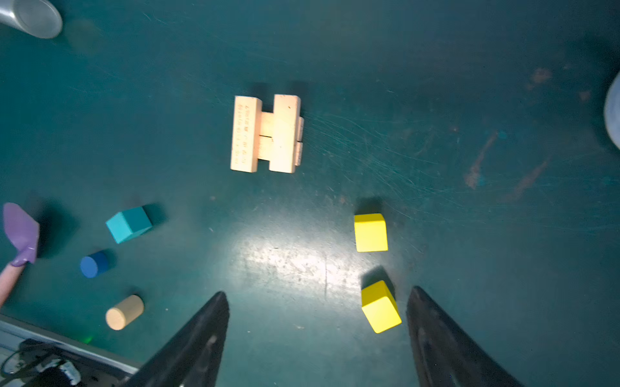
Prompt: Suppose the image is cut down the middle and the two halves trade places. Would the teal cube at x=128, y=224 then sit in the left-hand half?
[1] no
[2] yes
Response: 1

Prompt: Would nudging the blue cylinder at x=93, y=265 a little to the left in the camera's view make the gap between the blue cylinder at x=93, y=265 and the gripper smaller or larger?
[1] smaller
[2] larger
Response: 2

Prompt: Suppose a grasp at the current spot misses the teal cube at x=128, y=224. Seen from the camera, which side of the empty grasp is the teal cube at x=128, y=224 on, right or left?
[1] left
[2] right
Response: 1

Prompt: After trading the spots of the tan cylinder at x=128, y=309 and the yellow cube at x=379, y=308, which way would the yellow cube at x=379, y=308 have moved in the picture, right or left?
[1] left
[2] right
Response: 1

Prompt: If a cursor moved straight across the picture from right to left, would it pass the yellow cube at x=379, y=308 before the blue cylinder at x=93, y=265?
[1] no
[2] yes
Response: 2

Prompt: If the two vertical halves of the frame changed places, would the tan cylinder at x=128, y=309 be found to the left of the centre line?
[1] no
[2] yes
Response: 1

